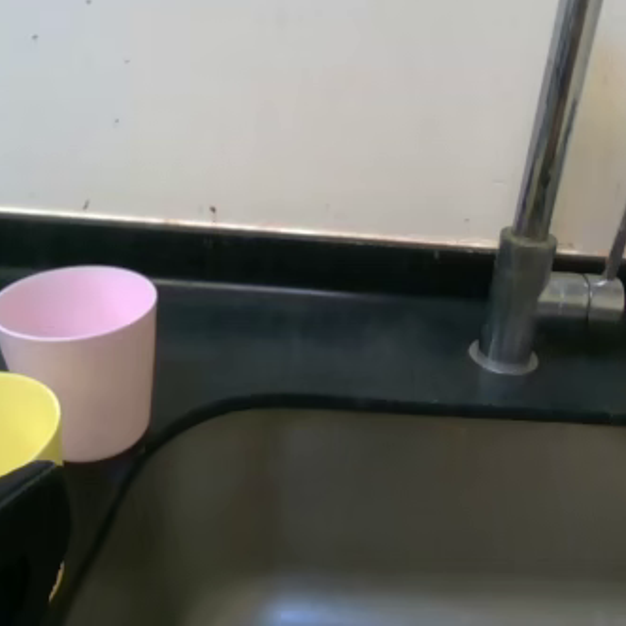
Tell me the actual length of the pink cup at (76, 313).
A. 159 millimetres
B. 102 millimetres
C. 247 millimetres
B. 102 millimetres
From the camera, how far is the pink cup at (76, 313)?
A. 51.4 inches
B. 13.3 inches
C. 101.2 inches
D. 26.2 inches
B. 13.3 inches
